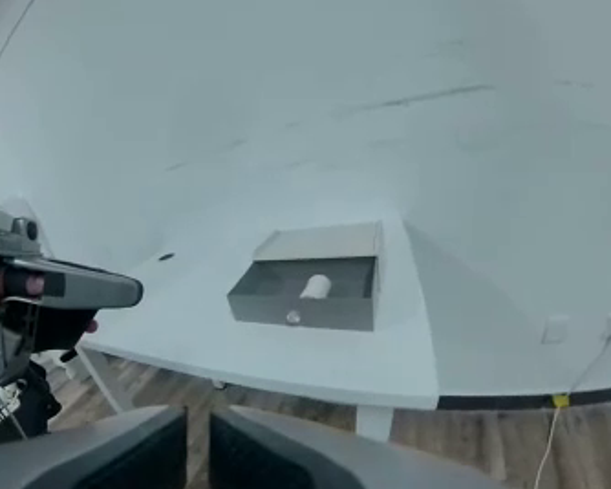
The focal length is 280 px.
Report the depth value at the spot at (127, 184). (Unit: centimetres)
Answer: Estimated at 85.5 centimetres.
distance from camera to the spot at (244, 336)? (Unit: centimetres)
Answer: Maybe 38.4 centimetres.
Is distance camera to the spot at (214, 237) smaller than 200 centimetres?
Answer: Yep
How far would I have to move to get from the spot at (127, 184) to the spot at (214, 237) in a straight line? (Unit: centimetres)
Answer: Roughly 40.0 centimetres.
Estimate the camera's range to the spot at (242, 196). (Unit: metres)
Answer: I'd estimate 0.800 metres.
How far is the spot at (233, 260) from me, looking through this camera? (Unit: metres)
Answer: I'd say 0.675 metres.
